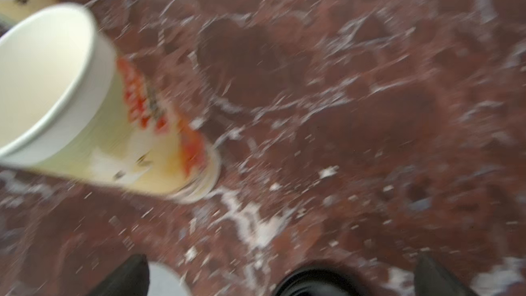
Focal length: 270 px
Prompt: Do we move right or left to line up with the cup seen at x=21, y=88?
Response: Left

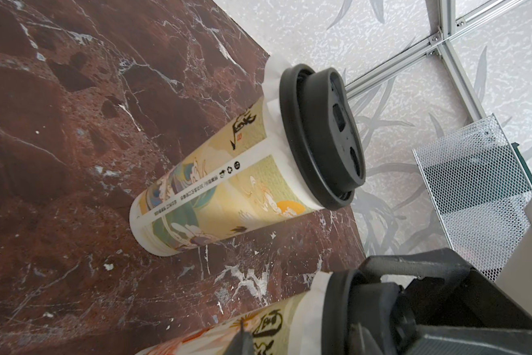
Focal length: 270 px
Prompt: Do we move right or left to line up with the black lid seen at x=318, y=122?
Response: Right

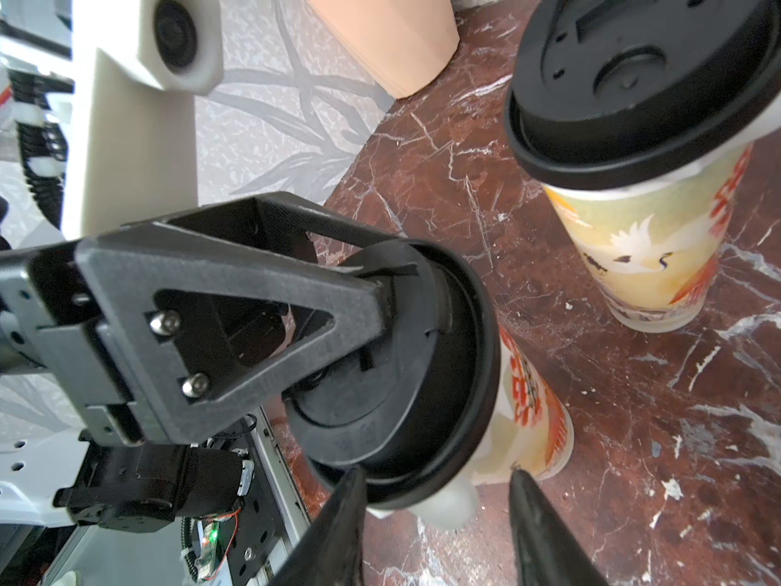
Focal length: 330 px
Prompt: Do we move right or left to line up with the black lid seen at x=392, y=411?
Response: Left

